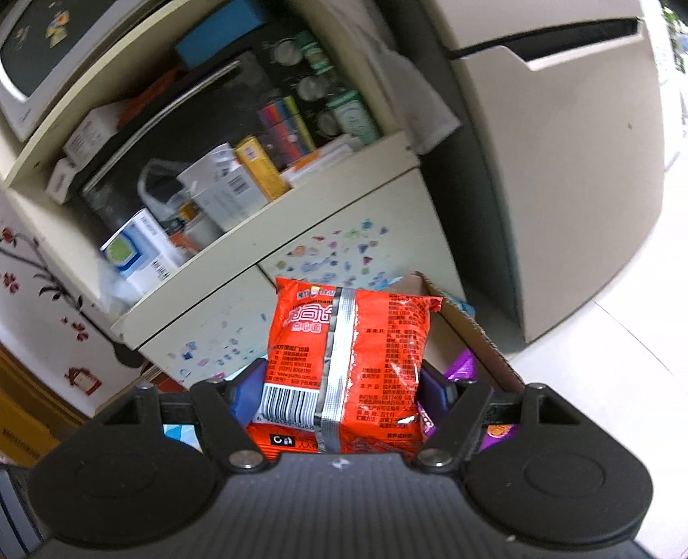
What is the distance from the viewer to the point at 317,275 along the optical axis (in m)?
0.47

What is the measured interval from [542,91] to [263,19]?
0.39m

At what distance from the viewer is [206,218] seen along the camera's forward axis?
16.72 inches

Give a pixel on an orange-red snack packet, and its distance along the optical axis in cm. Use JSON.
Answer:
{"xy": [348, 357], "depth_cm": 12.7}

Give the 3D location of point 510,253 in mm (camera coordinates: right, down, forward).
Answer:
(271, -56, 457)

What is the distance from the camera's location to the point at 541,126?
31.3 cm

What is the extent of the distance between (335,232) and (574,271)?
0.44m

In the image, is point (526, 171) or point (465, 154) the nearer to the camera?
point (526, 171)

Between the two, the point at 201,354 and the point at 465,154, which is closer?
the point at 465,154

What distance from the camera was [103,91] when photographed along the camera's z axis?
0.31m

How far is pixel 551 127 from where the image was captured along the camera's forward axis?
0.32 m

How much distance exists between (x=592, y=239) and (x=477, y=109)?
353 mm

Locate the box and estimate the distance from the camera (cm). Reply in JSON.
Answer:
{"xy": [469, 327], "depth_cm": 30.5}

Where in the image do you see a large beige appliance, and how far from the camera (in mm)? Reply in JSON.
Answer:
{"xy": [559, 172], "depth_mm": 356}

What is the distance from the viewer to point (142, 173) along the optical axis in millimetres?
435

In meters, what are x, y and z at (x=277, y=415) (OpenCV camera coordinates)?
(-0.024, 0.050, 0.117)

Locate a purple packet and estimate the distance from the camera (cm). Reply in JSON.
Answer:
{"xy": [462, 366], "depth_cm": 28.1}

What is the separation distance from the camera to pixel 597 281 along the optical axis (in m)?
0.52

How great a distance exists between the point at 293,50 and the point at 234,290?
1.202 ft

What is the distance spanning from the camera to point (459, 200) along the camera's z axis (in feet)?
1.75

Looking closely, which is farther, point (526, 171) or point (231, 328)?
point (231, 328)
